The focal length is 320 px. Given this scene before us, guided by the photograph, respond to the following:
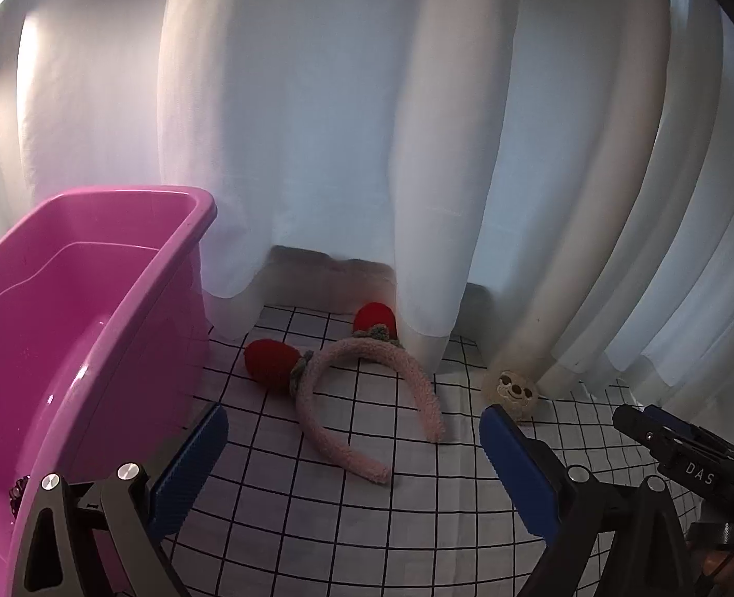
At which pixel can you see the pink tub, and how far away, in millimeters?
[111, 302], 306 millimeters

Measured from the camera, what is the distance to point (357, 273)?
0.385m

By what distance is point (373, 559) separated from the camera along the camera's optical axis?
0.690 feet

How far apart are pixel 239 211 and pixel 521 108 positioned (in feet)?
0.927

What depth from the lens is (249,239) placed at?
290 mm

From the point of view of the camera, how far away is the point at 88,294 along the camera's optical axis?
290mm

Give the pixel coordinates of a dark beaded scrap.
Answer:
[18, 489]

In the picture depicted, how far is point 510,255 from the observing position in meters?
0.341

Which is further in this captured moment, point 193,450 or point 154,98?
point 154,98

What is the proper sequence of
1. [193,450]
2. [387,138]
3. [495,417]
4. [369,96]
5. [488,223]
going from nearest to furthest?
[193,450]
[495,417]
[369,96]
[387,138]
[488,223]

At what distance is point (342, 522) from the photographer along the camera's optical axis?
23.3 cm

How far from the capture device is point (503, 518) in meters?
0.252

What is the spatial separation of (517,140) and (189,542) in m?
0.481

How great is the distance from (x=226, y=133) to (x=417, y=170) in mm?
156

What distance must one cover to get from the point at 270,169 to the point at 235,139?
0.063m

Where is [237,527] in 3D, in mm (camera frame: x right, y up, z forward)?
(-112, -198, 207)

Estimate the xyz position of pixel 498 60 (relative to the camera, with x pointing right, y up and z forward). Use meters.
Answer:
(0.088, 0.157, 0.153)

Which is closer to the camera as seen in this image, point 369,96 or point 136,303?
point 136,303

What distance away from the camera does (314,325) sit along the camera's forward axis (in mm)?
401

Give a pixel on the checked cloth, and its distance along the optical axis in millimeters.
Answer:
(406, 514), 248 millimeters
